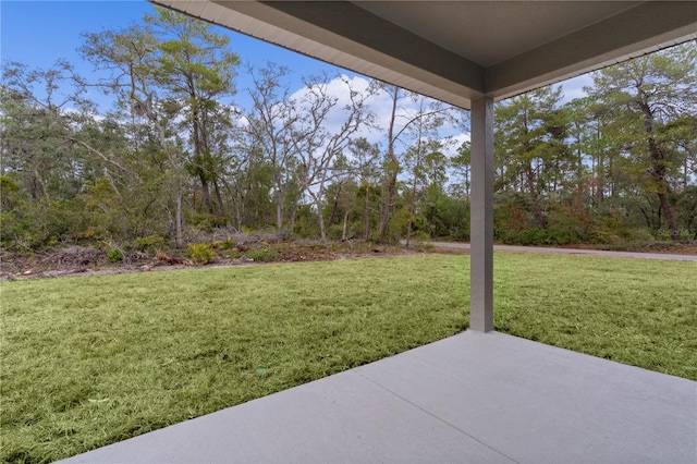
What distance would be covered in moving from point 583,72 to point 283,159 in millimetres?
10750

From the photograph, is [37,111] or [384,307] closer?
[384,307]

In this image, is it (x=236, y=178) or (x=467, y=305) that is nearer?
(x=467, y=305)

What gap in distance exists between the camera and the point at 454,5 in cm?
172

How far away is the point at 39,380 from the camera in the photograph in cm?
187

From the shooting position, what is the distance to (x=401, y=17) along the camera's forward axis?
5.88 feet

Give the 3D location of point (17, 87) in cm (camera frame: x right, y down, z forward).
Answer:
(-858, -375, 809)

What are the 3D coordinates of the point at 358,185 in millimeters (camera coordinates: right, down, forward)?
(391, -1749, 11766)

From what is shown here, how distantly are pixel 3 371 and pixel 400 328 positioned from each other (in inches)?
110

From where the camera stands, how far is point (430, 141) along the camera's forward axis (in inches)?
403

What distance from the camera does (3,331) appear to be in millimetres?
2705

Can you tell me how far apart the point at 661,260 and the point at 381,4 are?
8719mm

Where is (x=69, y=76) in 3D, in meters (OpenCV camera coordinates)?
(-7.81, -4.34, 8.71)

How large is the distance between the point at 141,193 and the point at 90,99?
5.18 meters

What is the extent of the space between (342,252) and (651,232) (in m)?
10.2

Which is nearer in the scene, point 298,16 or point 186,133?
point 298,16

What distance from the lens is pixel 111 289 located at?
425 cm

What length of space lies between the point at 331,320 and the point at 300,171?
9773mm

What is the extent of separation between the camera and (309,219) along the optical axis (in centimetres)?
1240

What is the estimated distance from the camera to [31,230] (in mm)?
6555

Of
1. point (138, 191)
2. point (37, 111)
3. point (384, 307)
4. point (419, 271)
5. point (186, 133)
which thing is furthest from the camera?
point (186, 133)

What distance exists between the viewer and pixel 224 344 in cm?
246

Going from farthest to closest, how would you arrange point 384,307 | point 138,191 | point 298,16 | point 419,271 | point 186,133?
point 186,133 > point 138,191 > point 419,271 > point 384,307 > point 298,16
